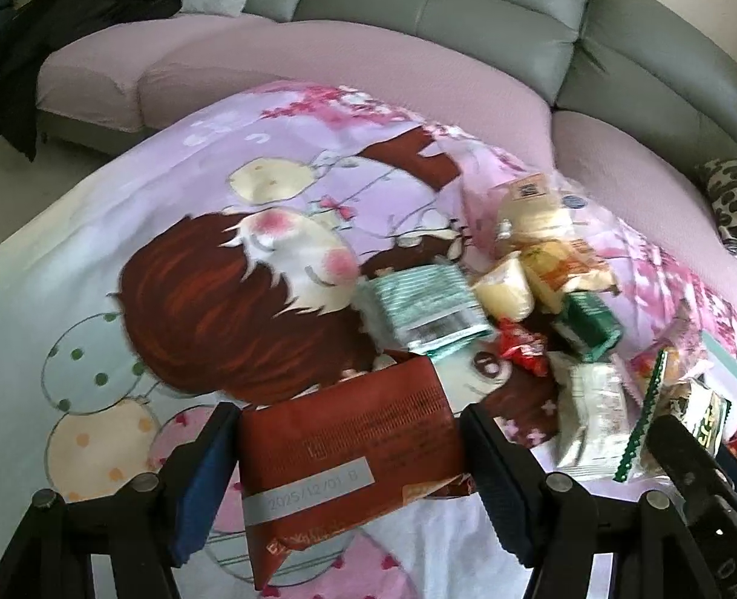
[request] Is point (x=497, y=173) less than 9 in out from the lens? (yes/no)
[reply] no
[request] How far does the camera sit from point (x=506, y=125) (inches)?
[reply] 19.7 in
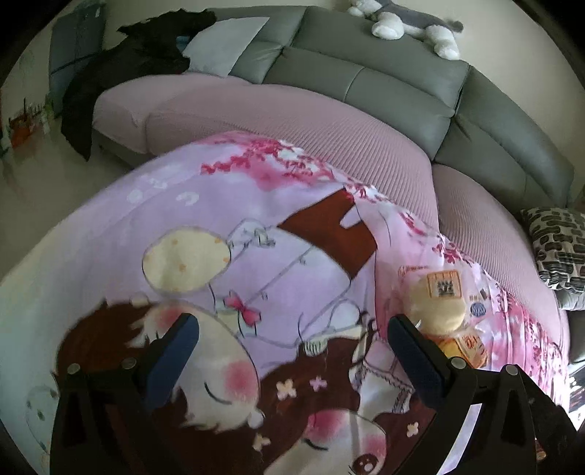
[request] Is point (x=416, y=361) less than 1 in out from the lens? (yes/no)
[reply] no
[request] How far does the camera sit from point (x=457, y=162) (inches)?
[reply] 24.5 in
